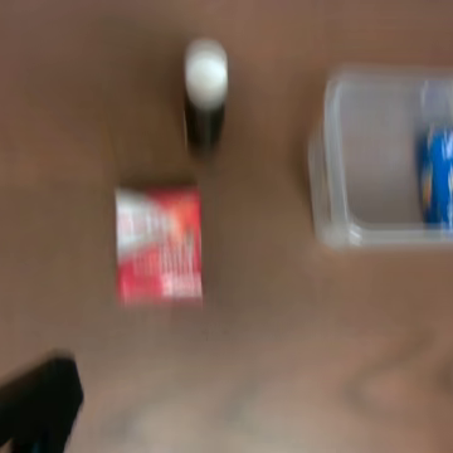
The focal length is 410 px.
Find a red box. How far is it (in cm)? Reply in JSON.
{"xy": [156, 213], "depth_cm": 33.5}
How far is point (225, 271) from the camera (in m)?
0.37
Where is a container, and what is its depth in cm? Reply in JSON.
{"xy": [385, 105], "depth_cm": 43.1}
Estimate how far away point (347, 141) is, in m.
0.42
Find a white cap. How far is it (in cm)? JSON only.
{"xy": [206, 62], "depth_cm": 28.2}
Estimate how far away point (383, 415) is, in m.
0.37
